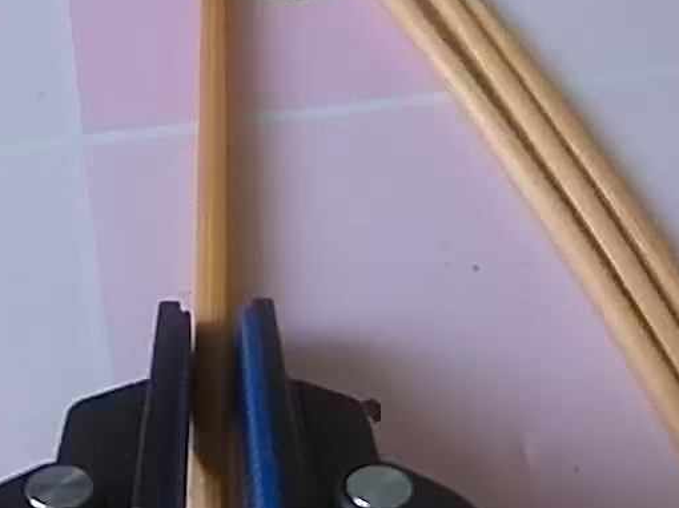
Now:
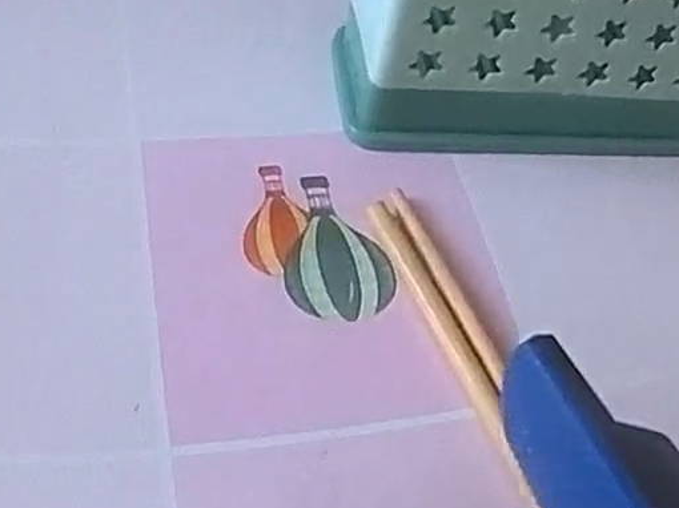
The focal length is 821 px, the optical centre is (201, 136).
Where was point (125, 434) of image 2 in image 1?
[29, 121]
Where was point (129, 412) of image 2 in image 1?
[34, 98]
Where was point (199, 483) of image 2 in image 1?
[118, 172]
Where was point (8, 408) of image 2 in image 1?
out of view
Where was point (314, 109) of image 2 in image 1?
out of view
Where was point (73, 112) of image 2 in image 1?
out of view
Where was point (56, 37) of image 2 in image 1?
out of view
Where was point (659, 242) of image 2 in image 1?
out of view
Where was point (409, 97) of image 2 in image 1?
out of view
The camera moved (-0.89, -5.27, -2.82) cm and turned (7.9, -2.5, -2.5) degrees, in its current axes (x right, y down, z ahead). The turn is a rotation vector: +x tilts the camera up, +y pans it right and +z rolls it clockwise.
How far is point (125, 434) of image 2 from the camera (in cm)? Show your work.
Same point in image 1: (29, 121)
Lens distortion: too large to triangulate
Estimated depth ≈ 18.3 cm
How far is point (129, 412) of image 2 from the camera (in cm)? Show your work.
Same point in image 1: (34, 98)
Lens distortion: too large to triangulate
Estimated depth ≈ 18.7 cm
